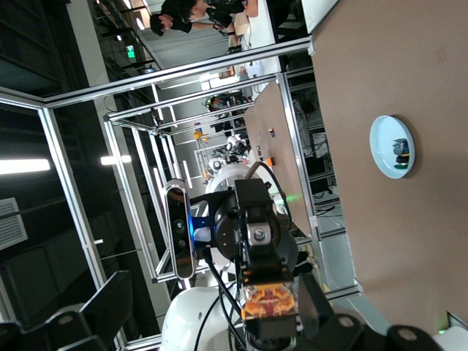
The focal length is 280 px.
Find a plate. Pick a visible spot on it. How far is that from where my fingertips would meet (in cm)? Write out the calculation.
Where the fingertips would meet: at (217, 279), depth ~ 16.4 cm
Plate: at (390, 139), depth ~ 79.4 cm
Forward = object depth - fingertip depth = 79.4 - 16.4 = 63.0 cm
Right of the fingertips ~ 44.9 cm
Down from the fingertips ~ -16.5 cm
Distance = sqrt(forward**2 + right**2 + down**2) = sqrt(63.0**2 + 44.9**2 + (-16.5)**2) = 79.1 cm
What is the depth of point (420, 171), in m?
0.722
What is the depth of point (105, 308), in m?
0.118
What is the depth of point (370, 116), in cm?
88.9
